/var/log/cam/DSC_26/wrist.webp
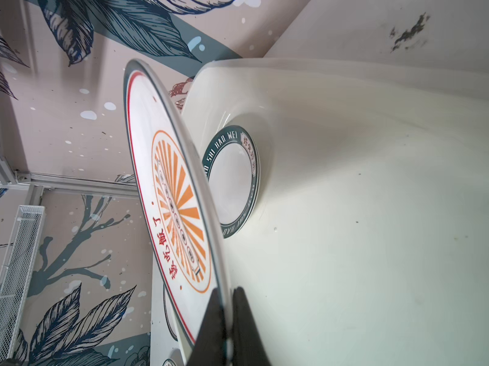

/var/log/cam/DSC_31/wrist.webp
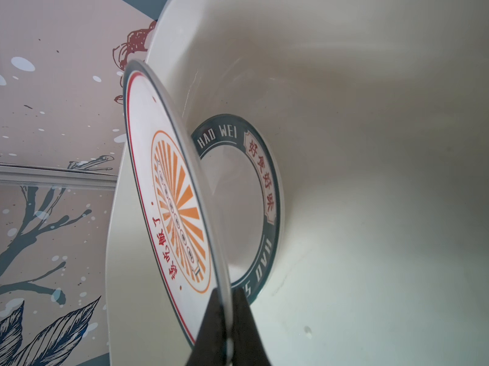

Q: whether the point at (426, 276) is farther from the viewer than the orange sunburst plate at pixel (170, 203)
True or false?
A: False.
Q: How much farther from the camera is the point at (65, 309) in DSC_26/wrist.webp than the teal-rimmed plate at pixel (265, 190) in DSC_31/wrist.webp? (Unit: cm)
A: 39.6 cm.
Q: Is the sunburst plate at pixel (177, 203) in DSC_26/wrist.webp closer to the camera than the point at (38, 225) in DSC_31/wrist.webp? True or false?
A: True.
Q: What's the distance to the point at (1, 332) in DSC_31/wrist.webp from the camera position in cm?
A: 42.9 cm.
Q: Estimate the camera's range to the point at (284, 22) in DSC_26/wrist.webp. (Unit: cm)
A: 31.9 cm.
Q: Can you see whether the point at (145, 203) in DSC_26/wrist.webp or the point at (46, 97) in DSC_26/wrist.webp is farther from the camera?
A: The point at (46, 97) in DSC_26/wrist.webp.
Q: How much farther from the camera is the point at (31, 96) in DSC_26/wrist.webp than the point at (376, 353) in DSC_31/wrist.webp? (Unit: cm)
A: 25.4 cm.
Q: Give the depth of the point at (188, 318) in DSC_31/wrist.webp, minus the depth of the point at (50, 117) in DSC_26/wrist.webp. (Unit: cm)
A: -26.4 cm.
